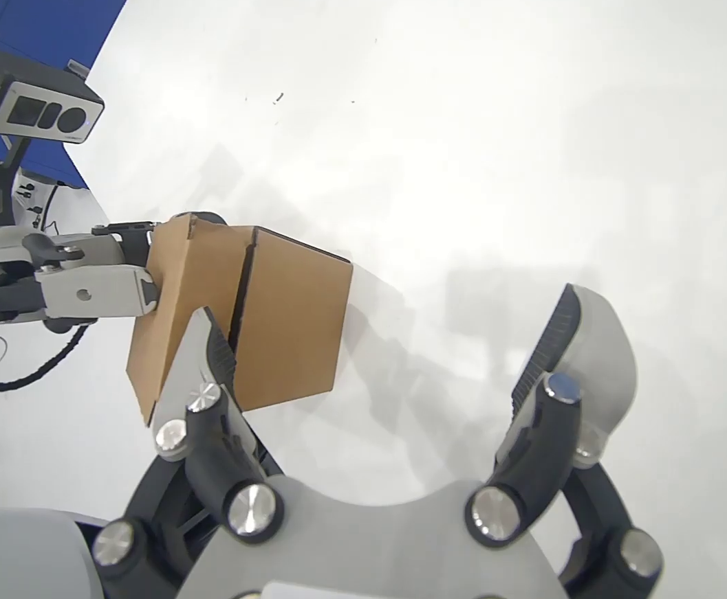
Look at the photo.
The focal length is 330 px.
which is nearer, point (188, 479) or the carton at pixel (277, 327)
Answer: point (188, 479)
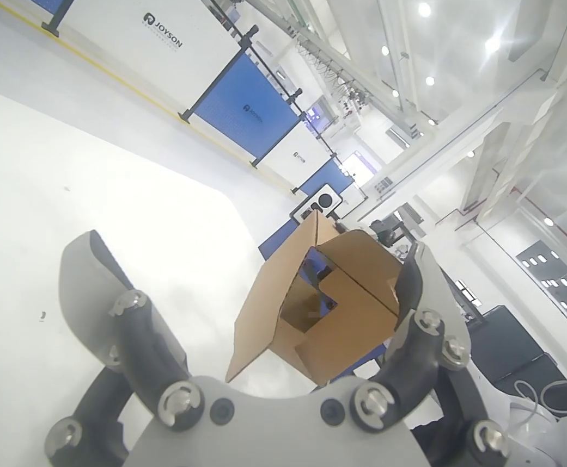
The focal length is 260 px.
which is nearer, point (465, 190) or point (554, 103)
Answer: point (554, 103)
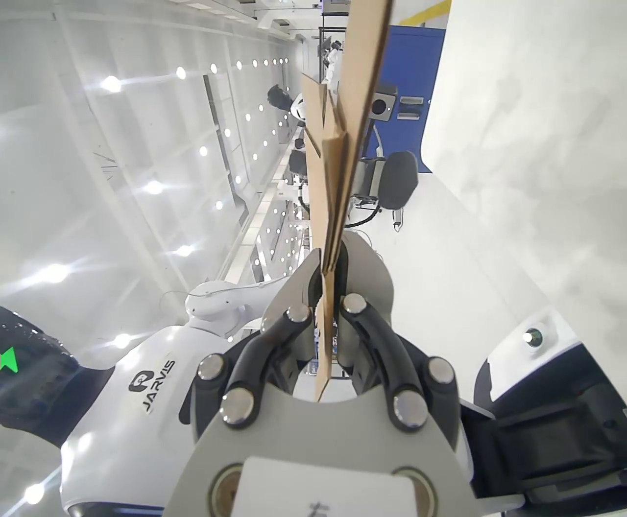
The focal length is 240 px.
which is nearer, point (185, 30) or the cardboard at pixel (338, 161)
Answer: the cardboard at pixel (338, 161)
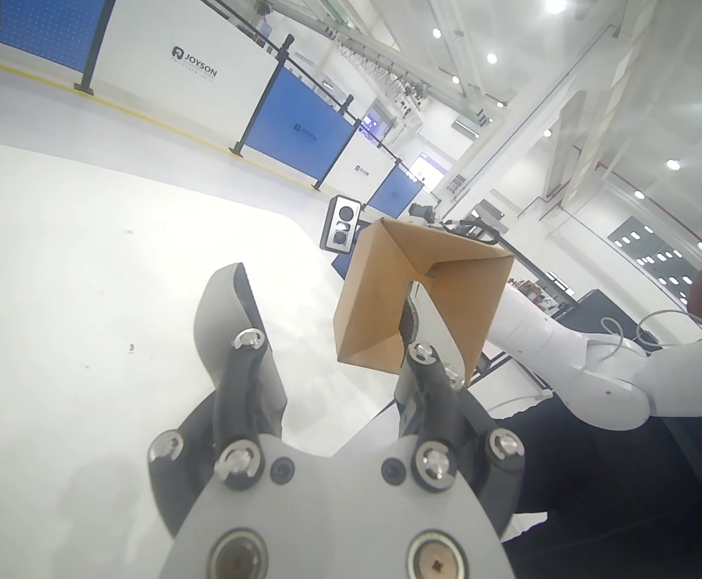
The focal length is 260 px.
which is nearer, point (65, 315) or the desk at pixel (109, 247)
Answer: point (65, 315)
